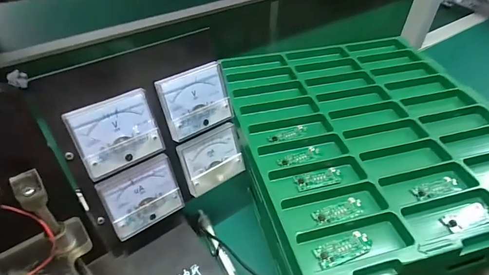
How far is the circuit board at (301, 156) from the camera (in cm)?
40.7
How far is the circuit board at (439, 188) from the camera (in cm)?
37.3
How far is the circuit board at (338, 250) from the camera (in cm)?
31.5
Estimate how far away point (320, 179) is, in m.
0.381
